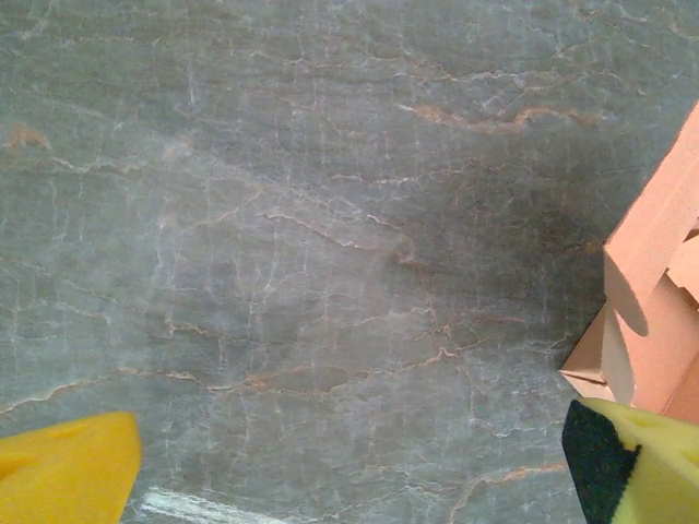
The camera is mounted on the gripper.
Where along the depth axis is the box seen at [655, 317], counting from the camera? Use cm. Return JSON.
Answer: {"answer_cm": 34.6}
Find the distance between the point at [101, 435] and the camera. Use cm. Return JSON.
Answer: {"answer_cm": 8.1}
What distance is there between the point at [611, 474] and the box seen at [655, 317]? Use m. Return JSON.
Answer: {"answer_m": 0.338}
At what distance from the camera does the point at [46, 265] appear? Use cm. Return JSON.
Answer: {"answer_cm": 22.3}
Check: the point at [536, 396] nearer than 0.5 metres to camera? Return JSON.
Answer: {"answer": true}
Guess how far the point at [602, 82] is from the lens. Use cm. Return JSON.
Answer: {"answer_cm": 34.2}
